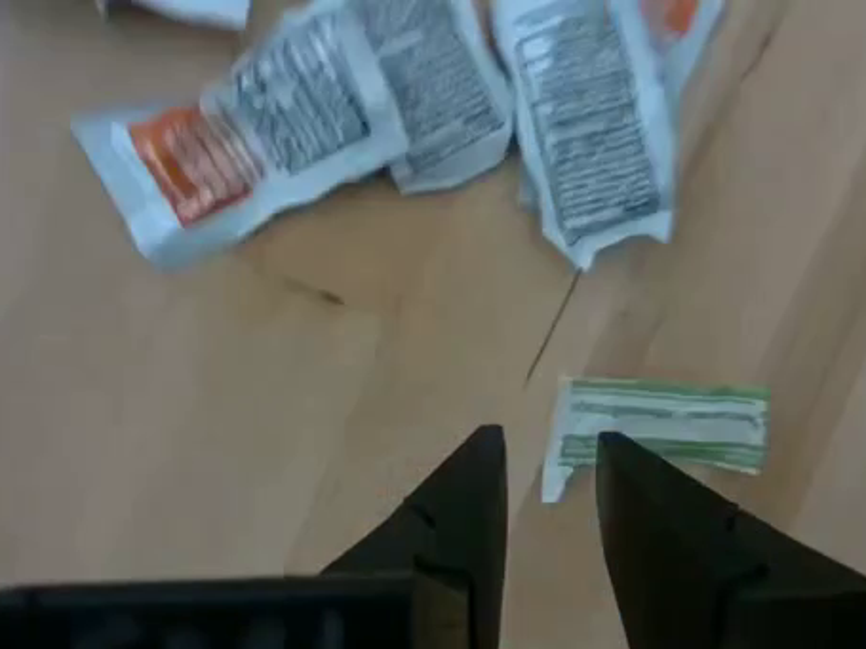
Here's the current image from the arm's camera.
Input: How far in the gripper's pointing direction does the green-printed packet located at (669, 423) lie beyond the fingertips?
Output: 4.3 centimeters
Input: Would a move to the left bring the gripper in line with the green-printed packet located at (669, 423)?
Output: no
